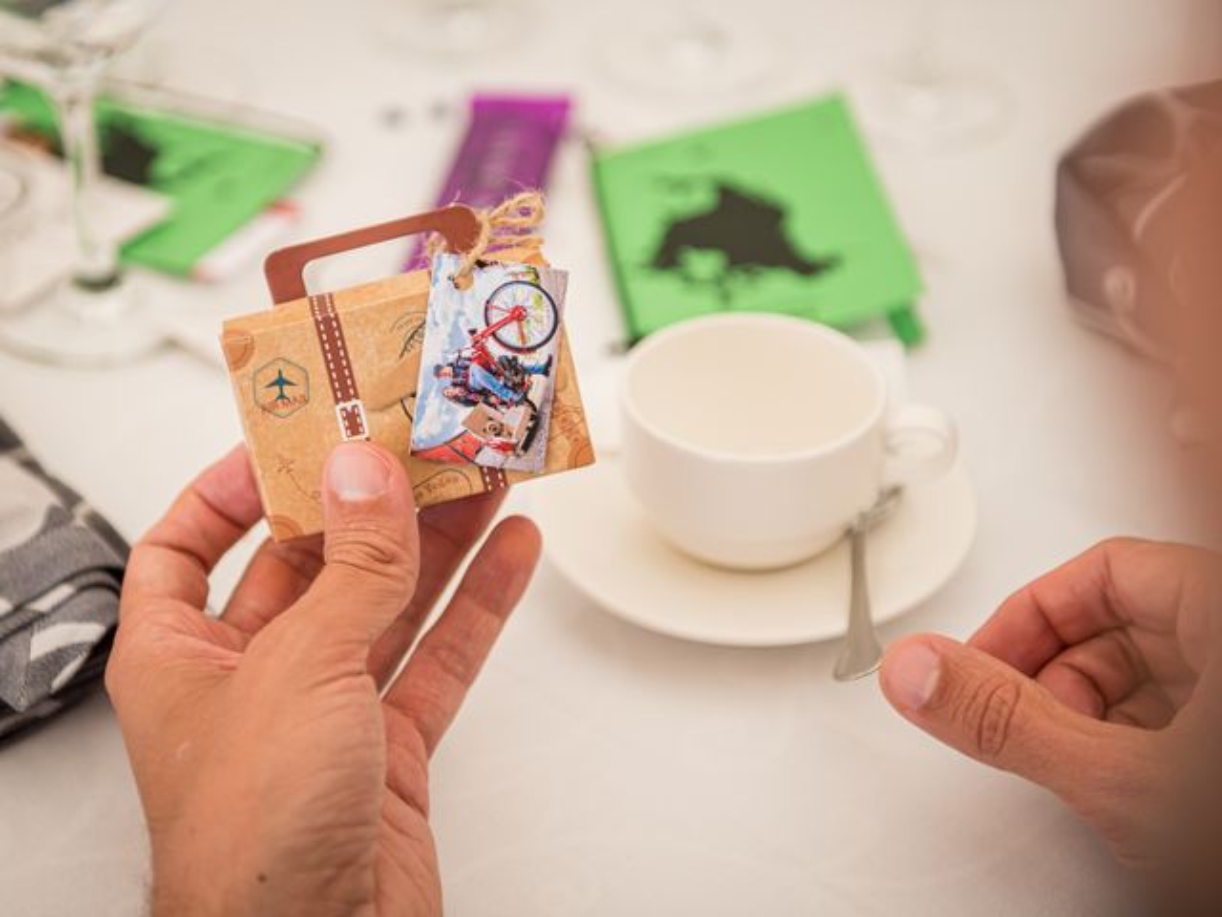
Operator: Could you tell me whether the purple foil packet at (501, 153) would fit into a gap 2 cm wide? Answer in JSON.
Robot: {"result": false}
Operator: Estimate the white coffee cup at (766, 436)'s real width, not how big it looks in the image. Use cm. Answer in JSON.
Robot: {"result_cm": 10.5}
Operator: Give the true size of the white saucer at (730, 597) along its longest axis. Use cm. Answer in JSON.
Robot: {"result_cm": 13.1}
